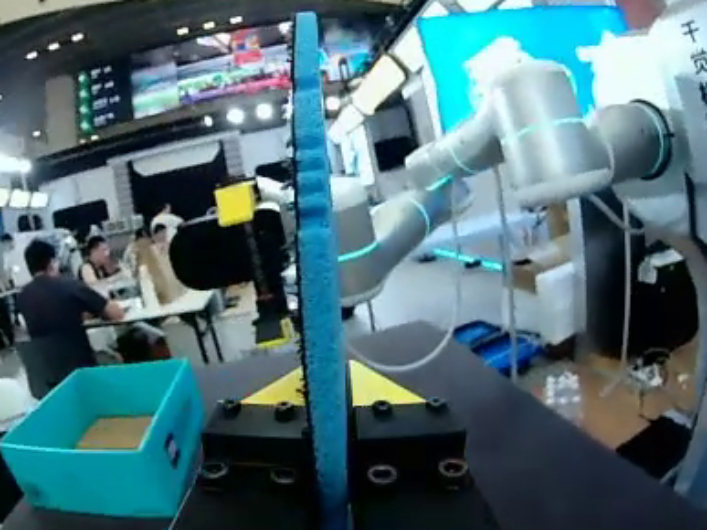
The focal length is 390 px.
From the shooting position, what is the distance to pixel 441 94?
1366 mm

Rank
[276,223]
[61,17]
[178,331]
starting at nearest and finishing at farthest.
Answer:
[276,223] → [178,331] → [61,17]

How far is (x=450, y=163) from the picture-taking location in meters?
0.581

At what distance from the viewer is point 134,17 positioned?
438.0cm

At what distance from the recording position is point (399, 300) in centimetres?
400.5

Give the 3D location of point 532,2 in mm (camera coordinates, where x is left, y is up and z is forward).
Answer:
(-989, 1352, 1547)

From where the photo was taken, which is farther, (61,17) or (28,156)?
(28,156)

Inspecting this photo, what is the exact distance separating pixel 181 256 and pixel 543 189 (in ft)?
1.343

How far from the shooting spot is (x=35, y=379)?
135.9cm

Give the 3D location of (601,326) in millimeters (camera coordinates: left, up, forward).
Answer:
(-1399, -387, 1846)

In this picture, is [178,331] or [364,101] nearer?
[178,331]

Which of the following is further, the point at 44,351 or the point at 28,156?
the point at 28,156

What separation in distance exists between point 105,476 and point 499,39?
1790 mm

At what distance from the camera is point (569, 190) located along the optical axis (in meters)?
0.410

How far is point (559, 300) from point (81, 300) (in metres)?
2.540

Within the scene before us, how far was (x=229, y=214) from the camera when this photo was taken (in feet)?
0.794

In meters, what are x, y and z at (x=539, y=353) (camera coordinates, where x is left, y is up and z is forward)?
(-1.099, -0.549, 2.068)

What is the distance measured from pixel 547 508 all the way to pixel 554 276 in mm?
1760

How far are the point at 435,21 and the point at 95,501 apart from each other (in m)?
1.771

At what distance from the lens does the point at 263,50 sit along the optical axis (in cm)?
575.2

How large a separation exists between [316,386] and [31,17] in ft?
21.929

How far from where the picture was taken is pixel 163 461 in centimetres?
49.4

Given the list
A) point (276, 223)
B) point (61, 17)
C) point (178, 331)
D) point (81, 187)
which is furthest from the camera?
point (81, 187)
